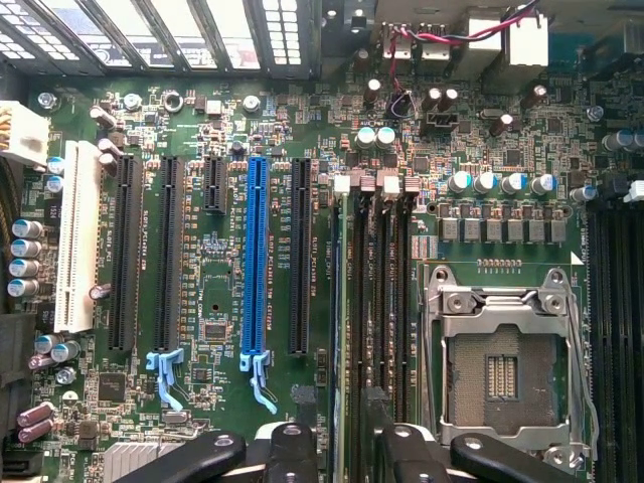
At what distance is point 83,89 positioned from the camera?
196mm

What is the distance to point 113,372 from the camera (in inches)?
7.32

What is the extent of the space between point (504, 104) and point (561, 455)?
170mm

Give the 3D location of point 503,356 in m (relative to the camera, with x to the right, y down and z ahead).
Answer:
(0.086, 0.052, 0.186)

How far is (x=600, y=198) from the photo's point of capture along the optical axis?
186 millimetres

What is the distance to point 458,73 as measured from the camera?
193mm

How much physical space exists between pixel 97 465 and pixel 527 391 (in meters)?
0.205

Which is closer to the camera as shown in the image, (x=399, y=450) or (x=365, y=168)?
(x=399, y=450)

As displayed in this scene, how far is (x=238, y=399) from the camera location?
186 mm

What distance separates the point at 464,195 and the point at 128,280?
0.539 feet

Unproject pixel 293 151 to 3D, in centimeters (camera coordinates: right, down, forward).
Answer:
(-1.4, -4.7, 19.5)

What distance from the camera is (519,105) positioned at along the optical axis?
0.198m

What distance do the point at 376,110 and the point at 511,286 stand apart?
0.357 feet

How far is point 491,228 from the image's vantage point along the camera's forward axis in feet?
0.614

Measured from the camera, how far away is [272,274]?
0.624 ft

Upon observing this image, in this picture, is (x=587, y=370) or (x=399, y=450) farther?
(x=587, y=370)

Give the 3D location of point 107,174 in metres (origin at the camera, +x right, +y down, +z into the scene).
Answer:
(-0.105, -0.035, 0.192)

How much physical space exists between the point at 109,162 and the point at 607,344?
25.0cm

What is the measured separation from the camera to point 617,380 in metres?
0.187

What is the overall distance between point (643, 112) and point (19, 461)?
34.3 centimetres
